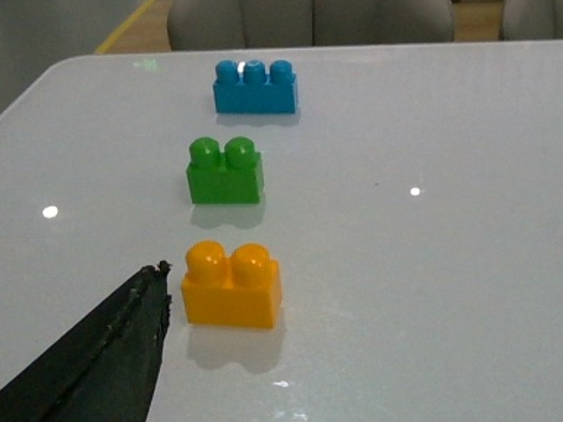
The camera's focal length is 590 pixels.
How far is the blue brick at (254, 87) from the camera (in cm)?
71.8
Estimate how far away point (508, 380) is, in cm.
38.2
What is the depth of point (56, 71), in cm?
85.5
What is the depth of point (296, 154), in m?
0.630
